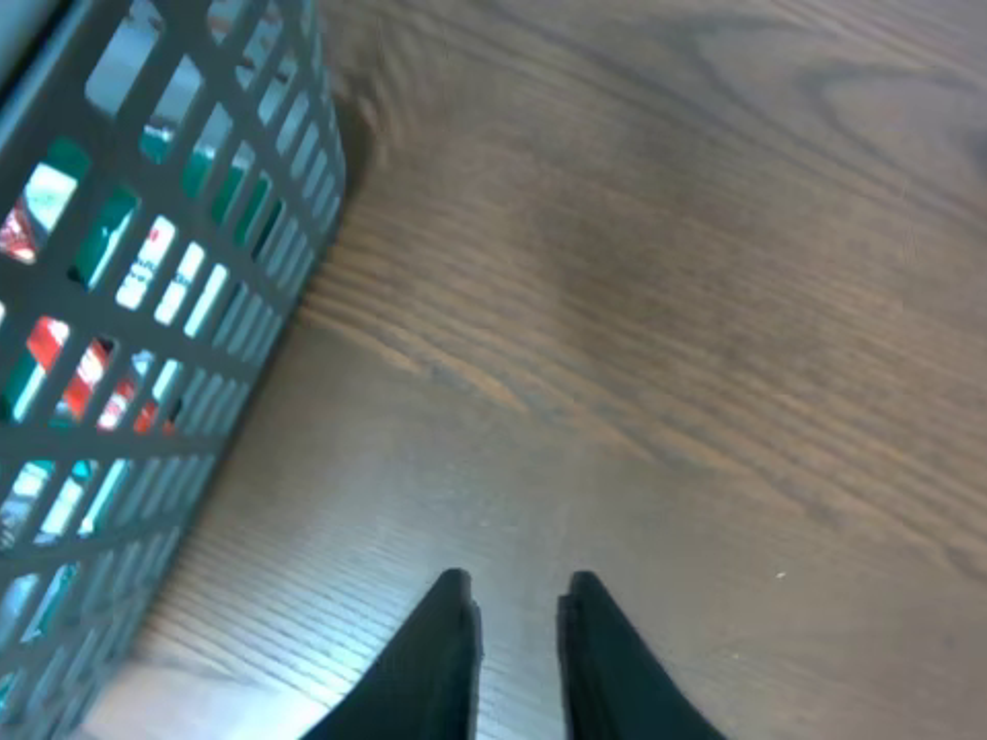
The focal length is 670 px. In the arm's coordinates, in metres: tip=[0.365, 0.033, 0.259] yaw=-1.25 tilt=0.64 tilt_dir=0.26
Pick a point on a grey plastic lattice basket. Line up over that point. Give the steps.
Grey plastic lattice basket: at (103, 307)
Spot straight below the gripper: (485, 523)
Error right in the picture: about -0.102 m
Error up in the picture: about 0.062 m
Picture right, in the arm's axes = (cos(yaw), sin(yaw)) = (cos(-1.25), sin(-1.25)) = (0.315, -0.949)
Picture up, in the arm's axes = (-sin(yaw), cos(yaw)) = (0.949, 0.315)
Move = error right * picture right + error up * picture up = -0.102 * (0.315, -0.949) + 0.062 * (0.949, 0.315) = (0.027, 0.116) m
Goal = tip + move = (0.365, 0.033) + (0.027, 0.116) = (0.392, 0.149) m
Length of the move = sqrt(0.027^2 + 0.116^2) = 0.119 m
Lined up before moving (within 0.02 m)? 0.119 >= 0.02, so no
